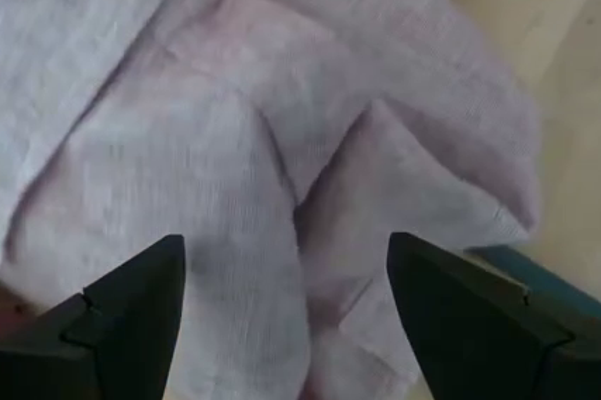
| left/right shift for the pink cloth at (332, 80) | 1.2 cm to the right |
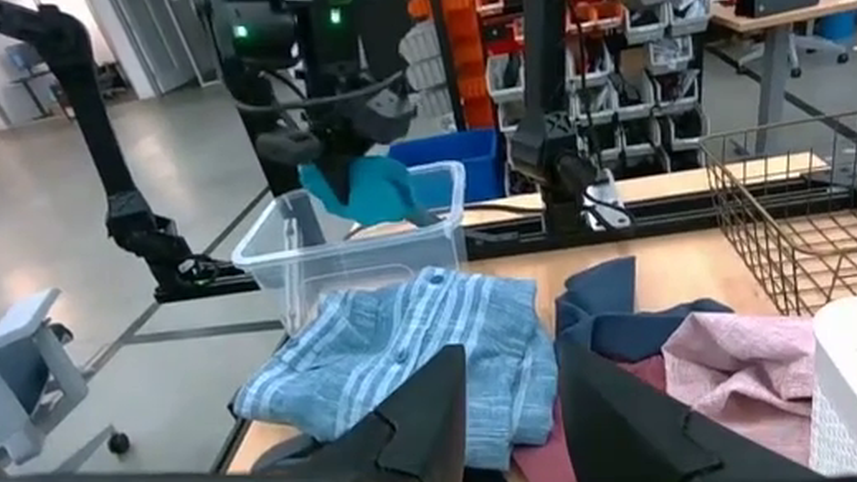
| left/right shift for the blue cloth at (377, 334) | 9.2 cm to the left |
